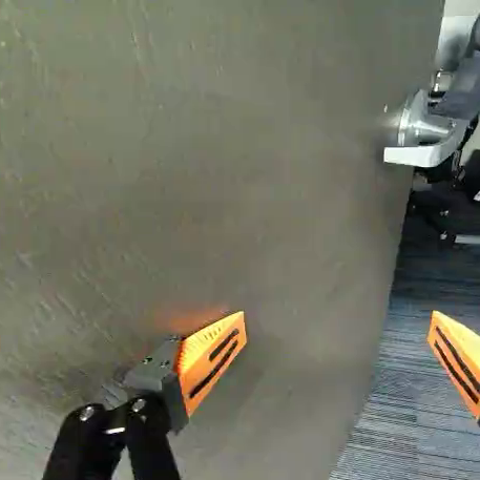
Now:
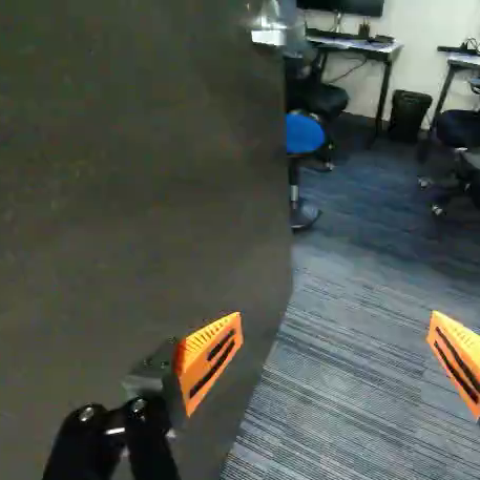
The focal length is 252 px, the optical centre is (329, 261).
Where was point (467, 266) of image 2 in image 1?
[433, 285]
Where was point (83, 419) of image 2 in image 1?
on the gripper
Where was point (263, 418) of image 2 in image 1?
out of view
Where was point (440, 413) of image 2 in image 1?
[443, 459]
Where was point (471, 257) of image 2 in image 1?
[434, 276]
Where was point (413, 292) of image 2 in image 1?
[387, 326]
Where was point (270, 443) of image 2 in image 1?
out of view
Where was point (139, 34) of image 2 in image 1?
out of view
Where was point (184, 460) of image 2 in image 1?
out of view
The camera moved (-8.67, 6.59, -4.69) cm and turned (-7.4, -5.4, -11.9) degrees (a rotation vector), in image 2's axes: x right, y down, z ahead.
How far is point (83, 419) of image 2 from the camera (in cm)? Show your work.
Same point in image 1: it moves with the camera, so can't triangulate
Estimated depth: about 9.7 cm
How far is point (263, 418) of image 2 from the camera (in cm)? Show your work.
Same point in image 1: out of view, so can't triangulate
Estimated depth: about 91.2 cm
